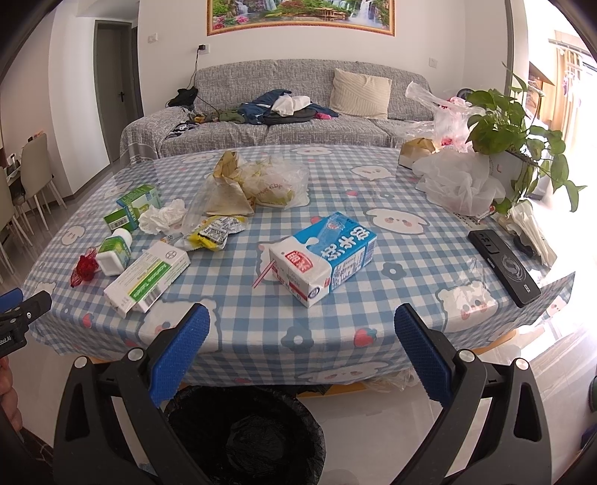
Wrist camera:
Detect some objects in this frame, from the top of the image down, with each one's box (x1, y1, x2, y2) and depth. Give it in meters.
- beige pillow: [330, 68, 392, 119], 1.350 m
- brown paper bag: [398, 138, 435, 169], 0.521 m
- brown paper bag: [206, 151, 254, 215], 0.325 m
- green box: [116, 184, 162, 219], 0.323 m
- crumpled white tissue: [139, 199, 187, 235], 0.300 m
- green box: [103, 208, 138, 232], 0.305 m
- blue and white carton: [269, 212, 377, 307], 0.225 m
- yellow snack wrapper: [185, 215, 248, 251], 0.286 m
- white plastic bottle: [96, 228, 132, 276], 0.230 m

